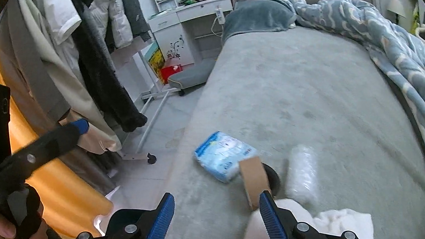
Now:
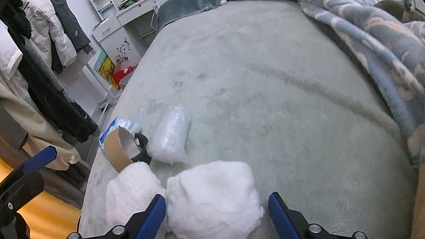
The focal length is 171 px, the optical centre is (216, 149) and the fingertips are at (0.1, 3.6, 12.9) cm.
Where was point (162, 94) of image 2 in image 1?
[268, 119]
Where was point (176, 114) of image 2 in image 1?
[311, 157]
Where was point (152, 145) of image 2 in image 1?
[297, 186]
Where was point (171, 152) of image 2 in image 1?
[315, 196]
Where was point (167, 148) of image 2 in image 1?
[312, 192]
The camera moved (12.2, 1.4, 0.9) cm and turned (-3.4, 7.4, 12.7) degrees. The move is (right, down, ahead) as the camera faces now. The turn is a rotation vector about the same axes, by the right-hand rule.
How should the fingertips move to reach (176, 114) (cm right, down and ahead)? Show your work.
In image 1: (311, 157)
Lens distortion: too large to triangulate
Depth ≈ 17.3 cm
Right of the camera = (x - centre x) × depth / focal length = (176 - 216) × 17.3 / 171 = -4.0 cm
Down from the camera = (y - centre y) × depth / focal length = (114 - 149) × 17.3 / 171 = -3.5 cm
From the fingertips = (right, down, depth) - fingertips = (-4.0, -3.5, 17.3) - (0.1, 3.6, 12.9) = (-4.1, -7.1, 4.4) cm
If I closed now, would that point be between the fingertips? no
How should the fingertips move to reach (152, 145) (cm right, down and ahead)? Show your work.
In image 1: (297, 186)
Lens distortion: too large to triangulate
Depth ≈ 15.4 cm
Right of the camera ≈ -6.0 cm
Down from the camera ≈ -0.3 cm
From the fingertips = (right, down, depth) - fingertips = (-6.0, -0.3, 15.4) - (0.1, 3.6, 12.9) = (-6.1, -3.9, 2.5) cm
If I closed now, would that point be between the fingertips? no
